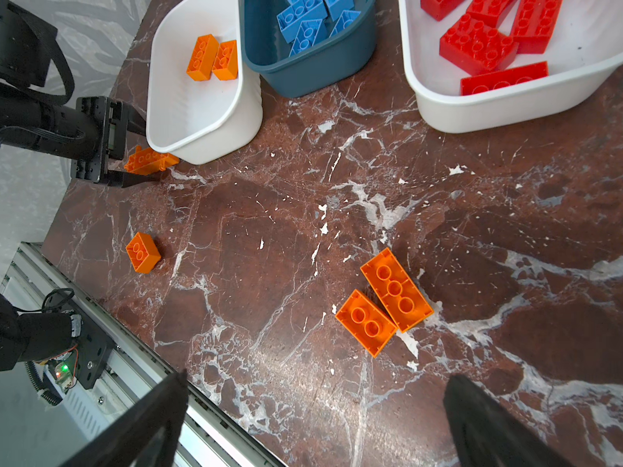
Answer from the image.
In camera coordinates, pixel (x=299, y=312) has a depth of 0.286 metres.
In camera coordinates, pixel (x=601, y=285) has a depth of 0.196 metres.
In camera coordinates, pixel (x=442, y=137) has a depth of 0.267 metres.
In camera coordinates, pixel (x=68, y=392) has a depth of 0.403 metres.
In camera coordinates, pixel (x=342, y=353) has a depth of 0.258 metres.
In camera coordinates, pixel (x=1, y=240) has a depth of 0.559 metres.
